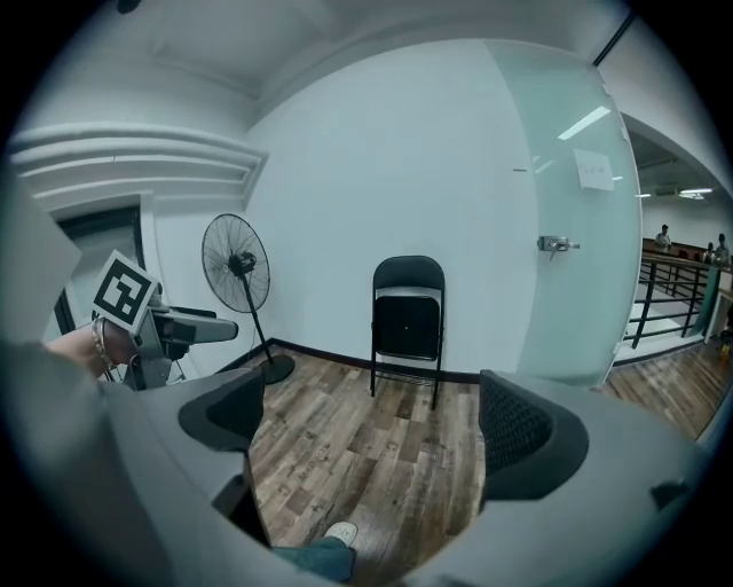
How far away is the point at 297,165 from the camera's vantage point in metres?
1.153

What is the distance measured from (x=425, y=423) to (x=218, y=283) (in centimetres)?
168.2

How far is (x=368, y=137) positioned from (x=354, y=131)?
0.121 m

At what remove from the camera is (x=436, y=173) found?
82.8 cm

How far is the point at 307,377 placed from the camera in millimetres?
1380

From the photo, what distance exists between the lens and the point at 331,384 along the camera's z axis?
1.287 metres

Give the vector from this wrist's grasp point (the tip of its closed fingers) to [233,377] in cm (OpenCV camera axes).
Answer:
(-5.1, -1.5, -4.7)

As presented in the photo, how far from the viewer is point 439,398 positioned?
1.027 meters

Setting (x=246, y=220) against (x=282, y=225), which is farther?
(x=246, y=220)

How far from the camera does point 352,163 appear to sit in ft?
3.259

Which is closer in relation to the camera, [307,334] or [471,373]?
[471,373]

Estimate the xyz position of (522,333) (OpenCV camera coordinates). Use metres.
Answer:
(0.998, 0.273, 0.858)

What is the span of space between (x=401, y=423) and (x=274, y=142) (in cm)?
240.3

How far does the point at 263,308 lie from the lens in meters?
1.821

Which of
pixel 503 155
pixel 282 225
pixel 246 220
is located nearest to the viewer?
pixel 503 155

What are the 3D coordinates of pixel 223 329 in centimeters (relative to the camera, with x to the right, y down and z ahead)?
(-17.4, 4.9, 17.5)

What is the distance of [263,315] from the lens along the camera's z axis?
1.843 m

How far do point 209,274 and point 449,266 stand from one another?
1595mm

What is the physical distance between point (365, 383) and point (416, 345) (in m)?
0.554

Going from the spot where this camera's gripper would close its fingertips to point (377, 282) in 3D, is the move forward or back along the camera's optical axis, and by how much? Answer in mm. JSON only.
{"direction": "forward", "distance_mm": 995}

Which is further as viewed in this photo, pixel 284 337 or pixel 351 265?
pixel 284 337

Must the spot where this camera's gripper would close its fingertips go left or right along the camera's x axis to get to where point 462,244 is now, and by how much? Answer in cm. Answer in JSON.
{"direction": "right", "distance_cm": 55.4}

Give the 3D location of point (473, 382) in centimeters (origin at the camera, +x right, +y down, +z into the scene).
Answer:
(80.2, 68.6, 107.5)

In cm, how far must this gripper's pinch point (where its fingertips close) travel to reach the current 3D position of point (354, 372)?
146.8

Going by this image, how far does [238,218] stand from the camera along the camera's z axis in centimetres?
108.9

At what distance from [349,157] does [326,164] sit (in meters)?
0.187

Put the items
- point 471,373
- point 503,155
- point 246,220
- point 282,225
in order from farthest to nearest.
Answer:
point 246,220, point 282,225, point 471,373, point 503,155
